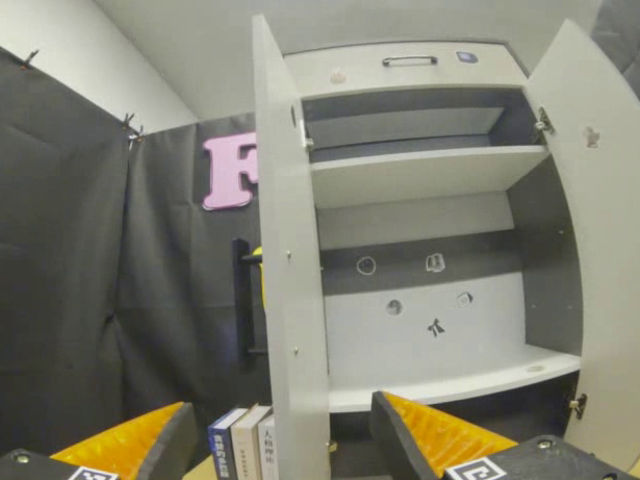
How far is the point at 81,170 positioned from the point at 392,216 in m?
1.040

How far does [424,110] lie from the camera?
0.541m

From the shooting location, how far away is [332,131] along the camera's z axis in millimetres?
595

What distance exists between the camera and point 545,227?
56.1 centimetres

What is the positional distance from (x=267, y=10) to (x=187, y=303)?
2.018 metres

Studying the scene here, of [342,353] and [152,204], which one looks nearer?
[342,353]

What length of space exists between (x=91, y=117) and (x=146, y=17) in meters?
1.234

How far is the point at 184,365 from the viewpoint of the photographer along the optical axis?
2.923 feet

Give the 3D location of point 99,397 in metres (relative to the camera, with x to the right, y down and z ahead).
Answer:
(-0.693, 0.591, 0.793)

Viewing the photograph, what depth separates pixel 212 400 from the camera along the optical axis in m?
0.871

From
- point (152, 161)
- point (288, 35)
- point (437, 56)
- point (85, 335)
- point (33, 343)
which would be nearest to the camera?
point (437, 56)

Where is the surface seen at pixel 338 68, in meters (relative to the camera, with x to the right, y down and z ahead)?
(0.040, -0.315, 0.477)

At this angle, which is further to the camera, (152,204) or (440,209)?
(152,204)

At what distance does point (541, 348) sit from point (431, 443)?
27.47 inches

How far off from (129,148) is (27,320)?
0.826 meters

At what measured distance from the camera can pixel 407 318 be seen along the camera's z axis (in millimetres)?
645

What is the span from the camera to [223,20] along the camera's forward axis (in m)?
1.680

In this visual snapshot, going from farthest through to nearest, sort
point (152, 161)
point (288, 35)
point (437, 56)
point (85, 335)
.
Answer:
point (288, 35), point (152, 161), point (85, 335), point (437, 56)

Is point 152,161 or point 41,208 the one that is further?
point 152,161

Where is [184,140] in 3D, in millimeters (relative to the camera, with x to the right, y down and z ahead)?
(-480, -416, 1086)

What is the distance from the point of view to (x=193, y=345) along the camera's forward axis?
0.907m

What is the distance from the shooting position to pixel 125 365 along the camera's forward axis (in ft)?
2.894

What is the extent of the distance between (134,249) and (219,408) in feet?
2.123
